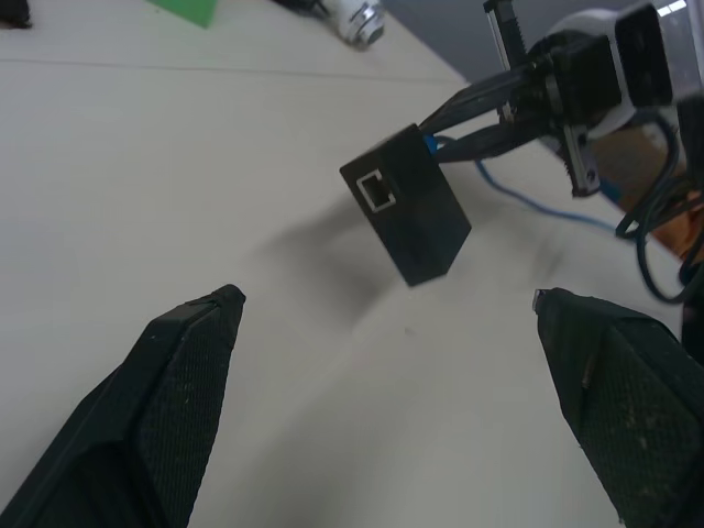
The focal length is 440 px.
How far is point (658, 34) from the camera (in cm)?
17.5
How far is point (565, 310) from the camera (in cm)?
8.5
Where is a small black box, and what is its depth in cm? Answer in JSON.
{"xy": [397, 182], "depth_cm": 17.2}
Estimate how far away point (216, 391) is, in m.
0.084
